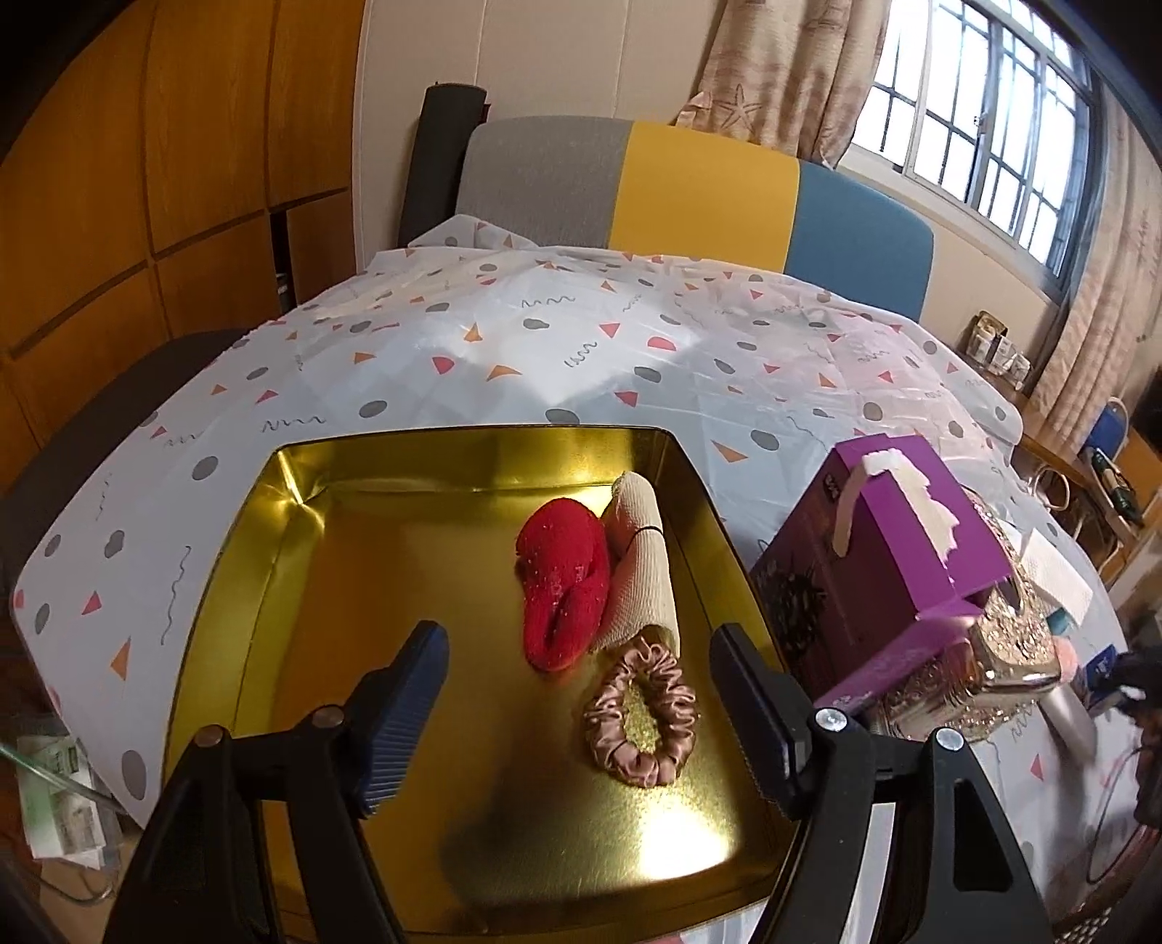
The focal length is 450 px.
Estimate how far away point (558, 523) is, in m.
0.239
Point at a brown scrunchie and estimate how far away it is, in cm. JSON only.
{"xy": [672, 703], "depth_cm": 19.2}
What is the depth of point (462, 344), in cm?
45.7
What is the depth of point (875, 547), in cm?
15.4
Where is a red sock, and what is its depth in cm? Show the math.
Pixel: (563, 552)
Edges: (523, 587), (609, 580)
Apparent size = sqrt((609 - 523)^2 + (587 - 580)^2) = 86 px
True size: about 4.5 cm
Distance = focal length * true size / apparent size = 450 * 4.5 / 86 = 23.5 cm
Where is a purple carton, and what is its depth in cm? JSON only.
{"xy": [857, 621], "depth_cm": 15.9}
